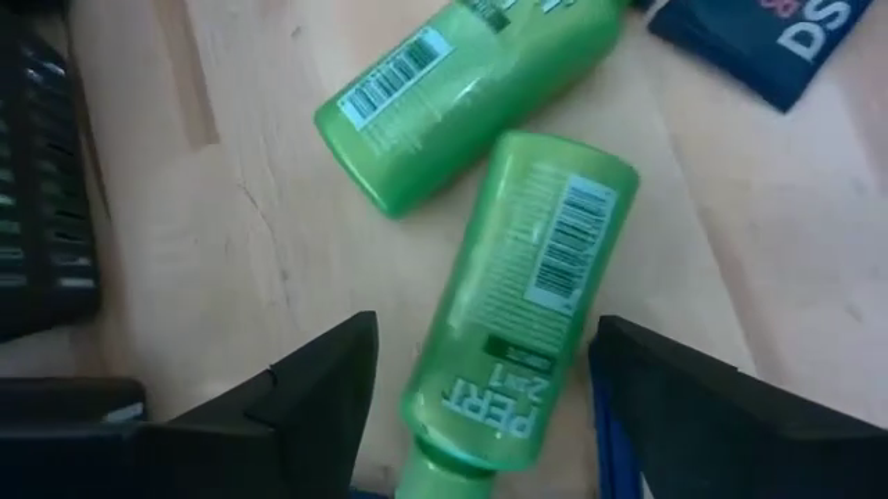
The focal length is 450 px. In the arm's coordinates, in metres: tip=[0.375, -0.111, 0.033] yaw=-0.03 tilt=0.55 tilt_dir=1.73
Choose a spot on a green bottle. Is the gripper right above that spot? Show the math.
Green bottle: at (414, 119)
Going straight down, the gripper lands at: (489, 331)
Gap right in the picture ≈ -0.017 m
Gap up in the picture ≈ 0.053 m
Picture right, in the arm's axes = (cos(yaw), sin(yaw)) = (cos(-0.03), sin(-0.03)) = (1.000, -0.030)
Picture up, in the arm's axes = (-sin(yaw), cos(yaw)) = (0.030, 1.000)
Move = gap right × picture right + gap up × picture up = -0.017 × (1.000, -0.030) + 0.053 × (0.030, 1.000) = (-0.015, 0.054) m
Goal = tip + move = (0.375, -0.111) + (-0.015, 0.054) = (0.360, -0.057) m
Length of the move = √((-0.015)² + 0.054²) = 0.056 m
Lined up (within 0.02 m)? 0.056 ≥ 0.02, so no
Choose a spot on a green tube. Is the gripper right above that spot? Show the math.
Green tube: at (559, 187)
Going straight down, the gripper lands at: (489, 331)
Gap right in the picture ≈ 0.017 m
Gap up in the picture ≈ 0.032 m
Picture right, in the arm's axes = (cos(yaw), sin(yaw)) = (cos(-0.03), sin(-0.03)) = (1.000, -0.030)
Picture up, in the arm's axes = (-sin(yaw), cos(yaw)) = (0.030, 1.000)
Move = gap right × picture right + gap up × picture up = 0.017 × (1.000, -0.030) + 0.032 × (0.030, 1.000) = (0.018, 0.031) m
Goal = tip + move = (0.375, -0.111) + (0.018, 0.031) = (0.393, -0.080) m
Length of the move = √(0.018² + 0.031²) = 0.036 m
Lined up (within 0.02 m)? 0.036 ≥ 0.02, so no
